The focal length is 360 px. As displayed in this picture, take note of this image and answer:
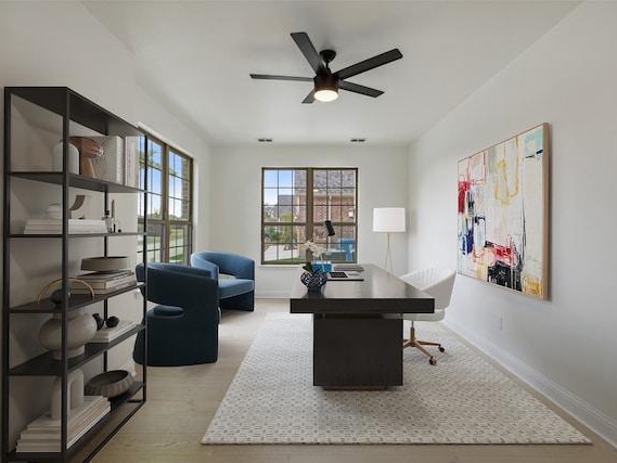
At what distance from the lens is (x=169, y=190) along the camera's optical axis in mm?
4718

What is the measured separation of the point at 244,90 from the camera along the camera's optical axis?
3634 mm

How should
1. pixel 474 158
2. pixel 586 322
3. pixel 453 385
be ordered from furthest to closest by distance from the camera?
pixel 474 158, pixel 453 385, pixel 586 322

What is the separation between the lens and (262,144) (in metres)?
6.02

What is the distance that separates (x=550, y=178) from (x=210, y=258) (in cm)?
435

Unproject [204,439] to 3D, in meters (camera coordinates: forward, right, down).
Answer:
(1.99, -0.58, 1.15)

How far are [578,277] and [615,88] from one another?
1.12 m

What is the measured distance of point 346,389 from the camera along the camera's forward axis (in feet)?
8.53

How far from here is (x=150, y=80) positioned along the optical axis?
3.42 m

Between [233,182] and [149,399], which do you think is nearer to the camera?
[149,399]

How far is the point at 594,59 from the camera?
2.15 metres

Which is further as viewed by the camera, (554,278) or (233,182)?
(233,182)

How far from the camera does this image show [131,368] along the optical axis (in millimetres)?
2908

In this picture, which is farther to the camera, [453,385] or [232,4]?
[453,385]

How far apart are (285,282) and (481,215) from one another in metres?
3.60

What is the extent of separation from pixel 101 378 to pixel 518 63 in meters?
3.83

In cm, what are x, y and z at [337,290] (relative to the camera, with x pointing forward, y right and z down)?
(245, 20, 40)

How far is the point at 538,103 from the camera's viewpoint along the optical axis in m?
2.67

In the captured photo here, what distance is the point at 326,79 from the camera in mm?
2721

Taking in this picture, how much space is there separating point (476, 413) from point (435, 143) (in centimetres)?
357

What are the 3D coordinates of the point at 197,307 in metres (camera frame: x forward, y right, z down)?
(3.09, -0.95, 0.65)

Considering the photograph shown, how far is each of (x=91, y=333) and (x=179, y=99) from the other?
9.30 ft

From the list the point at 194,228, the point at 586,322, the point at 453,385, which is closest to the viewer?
the point at 586,322
